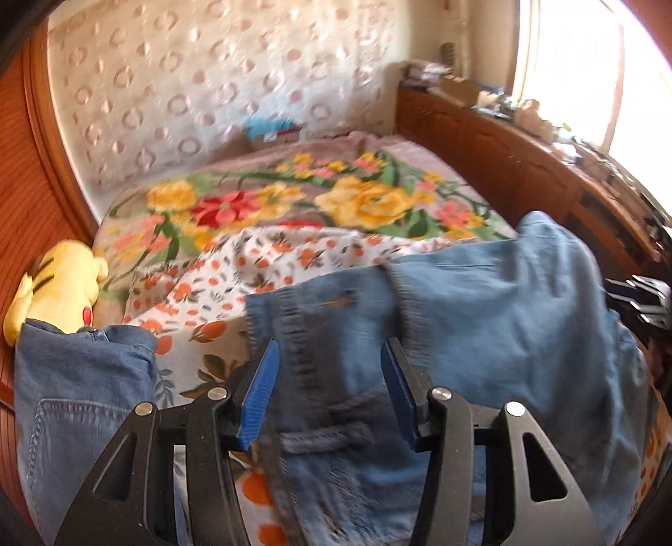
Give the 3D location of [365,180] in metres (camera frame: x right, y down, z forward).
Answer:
(0.136, -0.392, 0.936)

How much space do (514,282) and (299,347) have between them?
201mm

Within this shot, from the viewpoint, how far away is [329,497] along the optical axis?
115mm

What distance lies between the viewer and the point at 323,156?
1.07 m

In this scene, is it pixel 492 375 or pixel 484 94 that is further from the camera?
pixel 484 94

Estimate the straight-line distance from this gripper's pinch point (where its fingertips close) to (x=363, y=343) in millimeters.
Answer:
44

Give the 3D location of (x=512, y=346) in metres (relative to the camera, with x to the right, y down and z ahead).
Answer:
(0.139, 0.048, 0.158)

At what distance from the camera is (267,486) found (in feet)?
0.41

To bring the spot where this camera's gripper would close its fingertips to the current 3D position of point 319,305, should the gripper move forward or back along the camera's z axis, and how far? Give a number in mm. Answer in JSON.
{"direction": "forward", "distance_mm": 55}

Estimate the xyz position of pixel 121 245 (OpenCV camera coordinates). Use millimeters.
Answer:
(-696, -128, 654)

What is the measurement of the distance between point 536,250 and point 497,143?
140.6 centimetres

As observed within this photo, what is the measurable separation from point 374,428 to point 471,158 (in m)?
1.75

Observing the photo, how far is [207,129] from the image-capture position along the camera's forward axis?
1440mm

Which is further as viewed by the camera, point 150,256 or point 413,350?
point 150,256

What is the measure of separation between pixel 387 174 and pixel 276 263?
66.0cm

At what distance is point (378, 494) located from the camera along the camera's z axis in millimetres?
114

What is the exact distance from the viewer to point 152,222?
74.3cm

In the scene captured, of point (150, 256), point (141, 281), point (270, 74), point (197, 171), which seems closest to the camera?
point (141, 281)

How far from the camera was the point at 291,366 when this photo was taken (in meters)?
0.16

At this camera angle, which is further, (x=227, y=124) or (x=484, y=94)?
(x=227, y=124)

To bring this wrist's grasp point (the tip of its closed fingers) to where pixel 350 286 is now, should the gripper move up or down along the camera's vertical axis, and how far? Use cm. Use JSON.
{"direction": "up", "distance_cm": 3.2}

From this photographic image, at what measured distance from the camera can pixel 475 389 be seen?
143 millimetres

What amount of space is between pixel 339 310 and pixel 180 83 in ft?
6.21

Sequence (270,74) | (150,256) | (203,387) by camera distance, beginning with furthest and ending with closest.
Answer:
(270,74)
(150,256)
(203,387)

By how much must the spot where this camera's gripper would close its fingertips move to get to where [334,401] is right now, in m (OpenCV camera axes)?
(0.003, 0.038, 0.019)

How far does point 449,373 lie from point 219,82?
194.7cm

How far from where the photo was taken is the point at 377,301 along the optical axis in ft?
0.60
